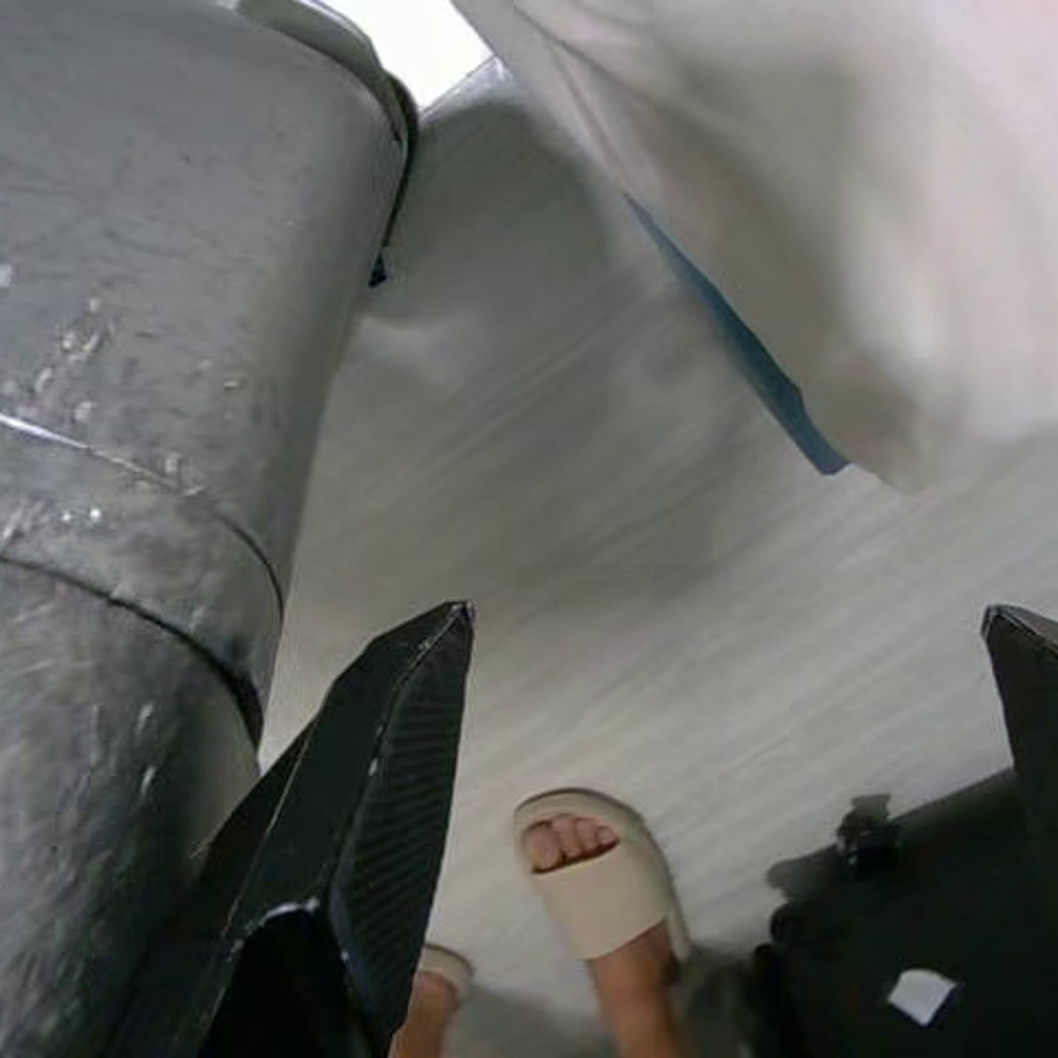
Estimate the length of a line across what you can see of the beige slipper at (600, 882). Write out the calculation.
Physical size ≈ 9.8 cm
Edge pixels: (549, 912), (658, 849)
Size in pixels = √((658 - 549)² + (912 - 849)²) = 126 px
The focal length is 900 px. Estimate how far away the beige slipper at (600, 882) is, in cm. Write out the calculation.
Distance from the camera = focal length · physical size / size in pixels = 900 · 9.8 / 126 = 70.0 cm
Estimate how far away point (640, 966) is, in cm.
70.0
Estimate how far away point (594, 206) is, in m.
0.514
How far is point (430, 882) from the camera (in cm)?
8.9
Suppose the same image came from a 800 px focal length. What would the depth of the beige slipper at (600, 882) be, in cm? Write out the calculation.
Distance from the camera = focal length · physical size / size in pixels = 800 · 9.8 / 126 = 62.2 cm
